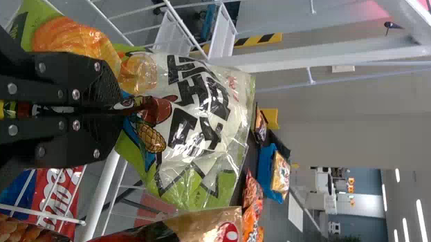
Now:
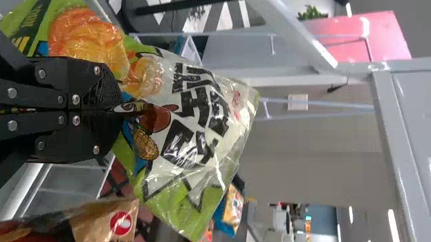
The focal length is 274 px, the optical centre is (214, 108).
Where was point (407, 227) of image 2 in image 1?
out of view
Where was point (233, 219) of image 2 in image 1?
[282, 187]
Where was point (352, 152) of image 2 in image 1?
[407, 113]
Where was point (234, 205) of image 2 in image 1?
[282, 173]
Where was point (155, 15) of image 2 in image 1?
out of view
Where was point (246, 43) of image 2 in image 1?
[281, 4]
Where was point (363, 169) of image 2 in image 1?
[419, 131]
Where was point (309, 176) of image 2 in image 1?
[357, 140]
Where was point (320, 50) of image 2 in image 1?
[425, 20]
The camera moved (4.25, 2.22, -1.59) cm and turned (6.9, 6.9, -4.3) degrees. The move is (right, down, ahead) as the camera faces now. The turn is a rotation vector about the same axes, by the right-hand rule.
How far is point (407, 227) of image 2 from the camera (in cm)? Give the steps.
In image 1: out of view, so can't triangulate
Depth ≈ 17.1 cm
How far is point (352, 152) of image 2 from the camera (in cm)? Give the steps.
In image 1: (407, 113)
Lens distortion: small
Corrected for the turn = (407, 113) rotated by (-6.9, -6.9, 4.3) degrees = (361, 157)
Shift in x = 361 − 352 = 9 px, too small to triangulate
Depth ≈ 140.5 cm
